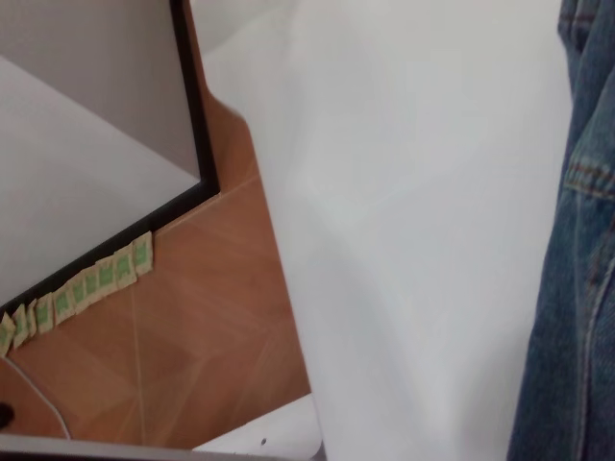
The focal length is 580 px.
A straight line from the black-framed board at <97, 144> to point <366, 420> would be 1.03 m long.
The range from the camera to the black-framed board at <97, 144> is 1.15 m.
Between point <198, 15> and point <108, 289>, the one closer to the camera is point <198, 15>.
Point <42, 279> has a depth from the camera of 1.50 m.
Point <486, 320> is at a depth of 0.24 m.
